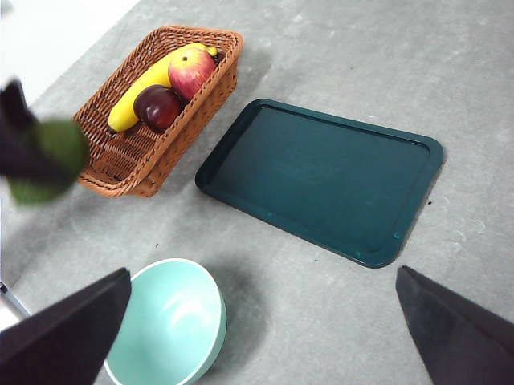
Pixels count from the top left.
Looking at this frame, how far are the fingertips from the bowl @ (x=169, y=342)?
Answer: Around 29 centimeters.
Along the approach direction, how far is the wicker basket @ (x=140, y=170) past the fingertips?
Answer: Around 31 centimeters.
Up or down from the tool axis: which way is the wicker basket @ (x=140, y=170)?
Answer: Down.
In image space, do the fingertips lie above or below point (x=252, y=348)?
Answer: Above.
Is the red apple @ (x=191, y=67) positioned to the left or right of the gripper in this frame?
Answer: Left.
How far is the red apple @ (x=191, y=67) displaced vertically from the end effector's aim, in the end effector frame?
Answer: Up by 5 centimeters.
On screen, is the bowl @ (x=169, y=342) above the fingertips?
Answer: No.
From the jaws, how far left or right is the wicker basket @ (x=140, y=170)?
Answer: Left by 15 centimeters.
